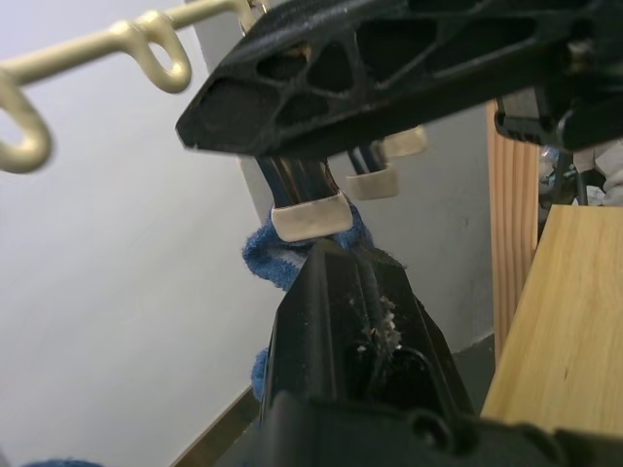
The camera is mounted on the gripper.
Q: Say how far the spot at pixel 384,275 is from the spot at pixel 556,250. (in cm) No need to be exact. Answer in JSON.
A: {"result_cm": 40}
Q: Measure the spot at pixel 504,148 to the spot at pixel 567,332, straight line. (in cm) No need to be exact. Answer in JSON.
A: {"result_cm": 17}
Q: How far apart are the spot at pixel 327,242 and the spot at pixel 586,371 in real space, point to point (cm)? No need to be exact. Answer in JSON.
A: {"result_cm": 29}
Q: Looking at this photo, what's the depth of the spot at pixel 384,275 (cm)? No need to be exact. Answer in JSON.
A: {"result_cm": 7}
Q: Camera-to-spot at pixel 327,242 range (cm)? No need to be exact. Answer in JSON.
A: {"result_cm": 8}
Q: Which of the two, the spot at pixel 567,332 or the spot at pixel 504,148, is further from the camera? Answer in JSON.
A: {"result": "spot at pixel 504,148"}
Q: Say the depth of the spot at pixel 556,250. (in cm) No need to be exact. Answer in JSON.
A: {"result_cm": 39}
